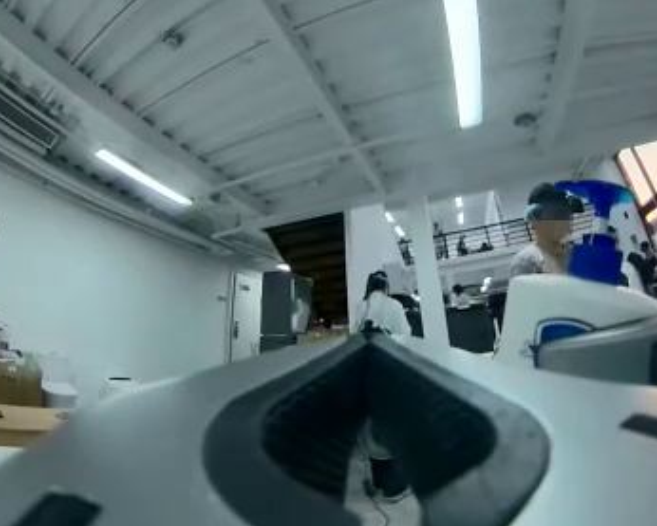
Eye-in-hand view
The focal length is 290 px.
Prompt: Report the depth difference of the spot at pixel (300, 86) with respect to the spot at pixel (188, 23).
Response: 54 centimetres

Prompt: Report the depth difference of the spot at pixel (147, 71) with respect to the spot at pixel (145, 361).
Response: -189 centimetres

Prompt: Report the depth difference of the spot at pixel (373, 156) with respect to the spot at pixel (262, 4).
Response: 163 centimetres

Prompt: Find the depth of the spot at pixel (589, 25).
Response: 89 centimetres

